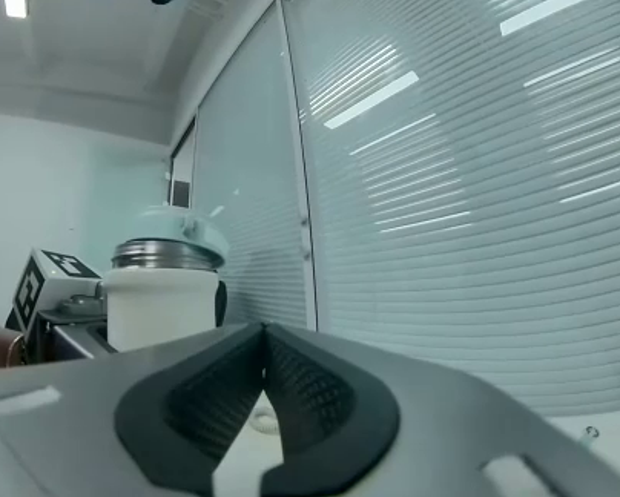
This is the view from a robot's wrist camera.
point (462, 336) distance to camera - 0.407m.
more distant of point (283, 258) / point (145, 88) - Point (145, 88).
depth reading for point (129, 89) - 1.862m.
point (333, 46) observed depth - 0.603m.
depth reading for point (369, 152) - 0.548m.
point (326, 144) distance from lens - 0.638m.
